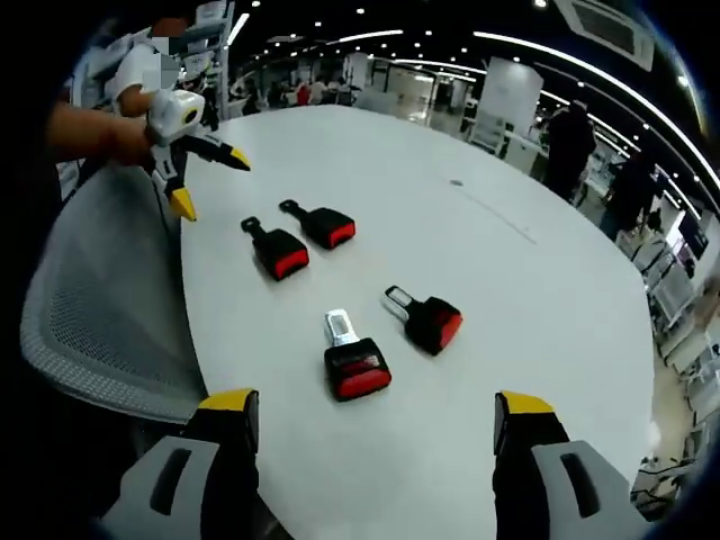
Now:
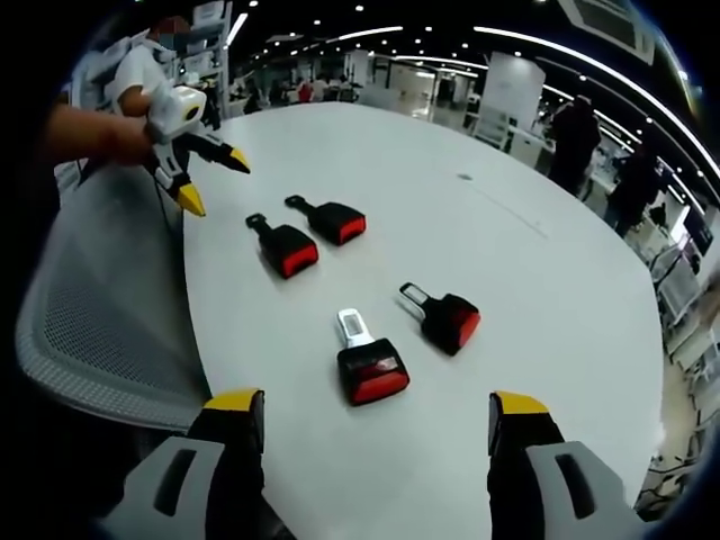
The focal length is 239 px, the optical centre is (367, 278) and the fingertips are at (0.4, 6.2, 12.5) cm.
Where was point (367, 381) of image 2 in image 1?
[351, 378]
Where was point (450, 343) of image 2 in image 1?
[432, 343]
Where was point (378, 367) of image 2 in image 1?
[362, 364]
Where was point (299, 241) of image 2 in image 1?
[291, 245]
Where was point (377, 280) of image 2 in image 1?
[365, 283]
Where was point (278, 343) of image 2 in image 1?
[270, 342]
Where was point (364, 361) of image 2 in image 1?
[349, 359]
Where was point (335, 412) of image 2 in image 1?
[323, 408]
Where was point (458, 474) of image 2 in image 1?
[446, 473]
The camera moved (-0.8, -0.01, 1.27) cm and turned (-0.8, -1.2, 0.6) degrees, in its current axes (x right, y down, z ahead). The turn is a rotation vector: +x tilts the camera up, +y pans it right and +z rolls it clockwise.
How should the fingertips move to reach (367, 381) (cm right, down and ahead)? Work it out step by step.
In image 1: (351, 378)
Lens distortion: small
Without the rotation = (351, 378) rotated by (0.8, 1.2, -0.6) degrees = (357, 374)
Parallax in x = 357 − 367 = -10 px
Pixels from centre = 357 − 367 = -10 px
Depth = (focal length × move right − pixels from centre × move ahead) ÷ parallax = (239 × (-0.8) − (-10) × 1.27) ÷ (-10) = (-191.2 − (-12.7)) ÷ (-10) = -178.5 ÷ (-10) = 17.9 cm
Right of the camera ≈ 0.0 cm
Down from the camera ≈ 8.3 cm
Offset = (right, down, depth) − fingertips = (0.0, 8.3, 17.9) − (0.4, 6.2, 12.5) = (-0.4, 2.1, 5.4) cm
Between the fingers? no
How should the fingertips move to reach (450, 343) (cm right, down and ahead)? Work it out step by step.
In image 1: (432, 343)
Lens distortion: too large to triangulate
Depth ≈ 20.9 cm
Right of the camera ≈ 7.8 cm
Down from the camera ≈ 6.2 cm
Offset = (right, down, depth) − fingertips = (7.8, 6.2, 20.9) − (0.4, 6.2, 12.5) = (7.4, 0.0, 8.4) cm
Between the fingers? no
